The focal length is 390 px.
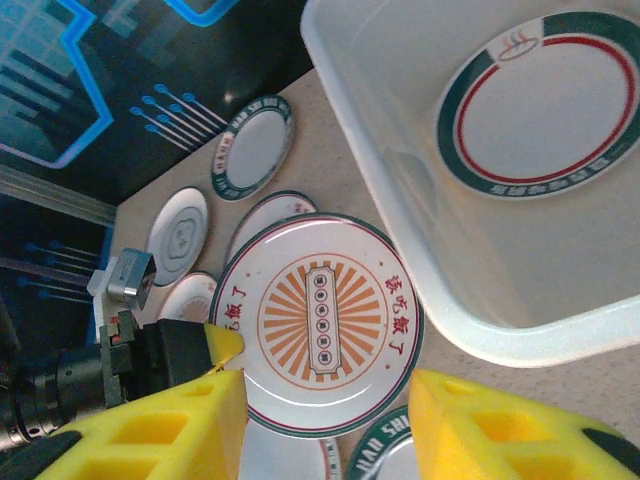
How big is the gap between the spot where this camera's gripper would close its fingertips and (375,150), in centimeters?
16.8

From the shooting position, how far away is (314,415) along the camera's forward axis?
29.2 cm

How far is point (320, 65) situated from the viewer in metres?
0.28

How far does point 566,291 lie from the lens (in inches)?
11.75

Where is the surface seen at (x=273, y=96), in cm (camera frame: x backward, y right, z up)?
(-60.2, -7.4, 22.7)

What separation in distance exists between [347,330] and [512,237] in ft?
0.54

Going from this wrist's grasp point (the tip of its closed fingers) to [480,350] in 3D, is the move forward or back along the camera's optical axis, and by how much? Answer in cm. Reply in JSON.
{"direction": "forward", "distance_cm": 6.6}

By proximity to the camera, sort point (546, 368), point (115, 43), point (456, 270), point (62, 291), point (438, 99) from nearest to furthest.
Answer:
point (456, 270) < point (546, 368) < point (438, 99) < point (115, 43) < point (62, 291)

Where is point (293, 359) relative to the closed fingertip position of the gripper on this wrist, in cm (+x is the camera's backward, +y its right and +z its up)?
(-22.7, -2.4, -6.0)

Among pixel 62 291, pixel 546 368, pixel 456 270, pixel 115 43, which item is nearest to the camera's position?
pixel 456 270

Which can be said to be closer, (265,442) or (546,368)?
(546,368)

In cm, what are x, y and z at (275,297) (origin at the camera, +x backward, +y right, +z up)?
(-34.2, -4.0, -4.7)

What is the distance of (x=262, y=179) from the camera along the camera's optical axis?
1.851 feet

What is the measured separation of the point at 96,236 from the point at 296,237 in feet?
2.43

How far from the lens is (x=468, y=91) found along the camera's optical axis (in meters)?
0.39

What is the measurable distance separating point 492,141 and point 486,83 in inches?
2.56

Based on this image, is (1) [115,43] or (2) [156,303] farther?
(2) [156,303]

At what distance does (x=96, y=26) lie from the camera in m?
0.52

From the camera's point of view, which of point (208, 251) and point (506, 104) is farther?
point (208, 251)

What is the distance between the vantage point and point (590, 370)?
0.905ft

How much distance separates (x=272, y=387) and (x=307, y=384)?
29 mm

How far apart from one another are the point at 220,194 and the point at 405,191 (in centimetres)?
44.1

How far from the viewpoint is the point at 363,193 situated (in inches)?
17.90

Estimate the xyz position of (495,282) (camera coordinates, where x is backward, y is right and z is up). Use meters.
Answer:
(-0.335, 0.149, -0.033)

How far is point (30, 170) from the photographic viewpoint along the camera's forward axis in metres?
0.78

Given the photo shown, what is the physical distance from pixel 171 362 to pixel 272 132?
0.40 m

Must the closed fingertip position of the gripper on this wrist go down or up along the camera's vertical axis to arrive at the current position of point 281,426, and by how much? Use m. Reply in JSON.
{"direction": "down", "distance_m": 0.104}
